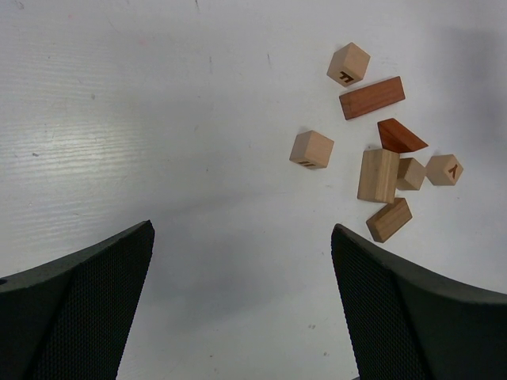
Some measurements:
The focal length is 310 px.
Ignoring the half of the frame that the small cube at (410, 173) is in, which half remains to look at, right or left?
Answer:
left
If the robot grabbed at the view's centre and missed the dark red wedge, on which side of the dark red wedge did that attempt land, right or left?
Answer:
left
